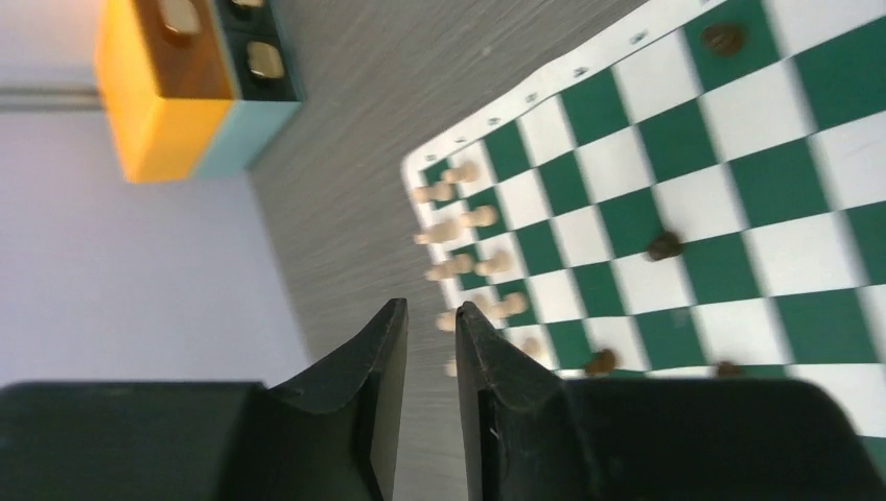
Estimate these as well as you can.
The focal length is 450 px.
<question>Identify whether the board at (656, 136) is left or right of the gripper in the image. Tell me briefly.</question>
<answer>It's right for the board.</answer>
<question>Would you say the dark brown pawn at (724, 33) is less than 38 cm from the gripper's fingertips?</question>
<answer>yes</answer>
